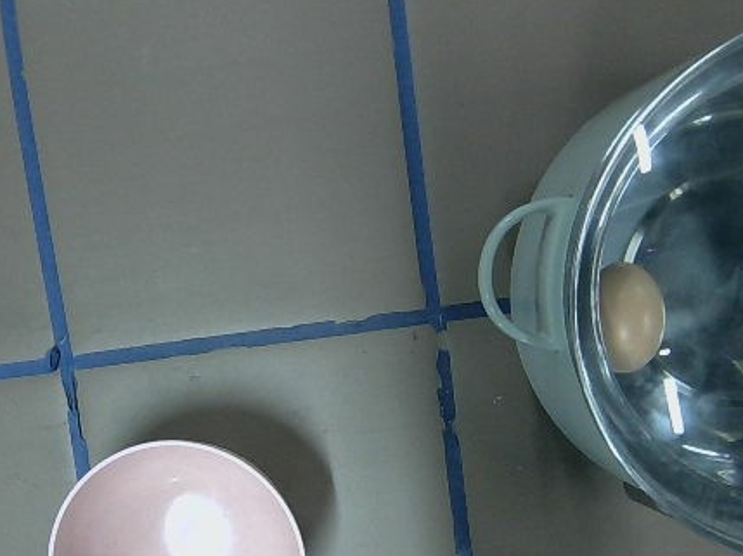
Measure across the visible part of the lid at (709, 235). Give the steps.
Actual size ≈ 21.5 cm
Opposite edges: (709, 56), (709, 532)
Apparent size = 532 − 56 = 476 px
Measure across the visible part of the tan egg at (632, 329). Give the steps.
Actual size ≈ 5.7 cm
Opposite edges: (632, 264), (632, 371)
Apparent size = 371 − 264 = 107 px
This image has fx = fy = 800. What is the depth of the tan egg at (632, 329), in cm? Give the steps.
Depth = focal length × actual size ÷ apparent size = 800 × 5.7 ÷ 107 = 42.6 cm
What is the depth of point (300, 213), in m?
0.503
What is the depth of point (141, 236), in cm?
51.1
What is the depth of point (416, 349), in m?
0.507
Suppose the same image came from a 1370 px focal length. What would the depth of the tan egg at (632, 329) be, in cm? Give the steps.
Depth = focal length × actual size ÷ apparent size = 1370 × 5.7 ÷ 107 = 73.0 cm
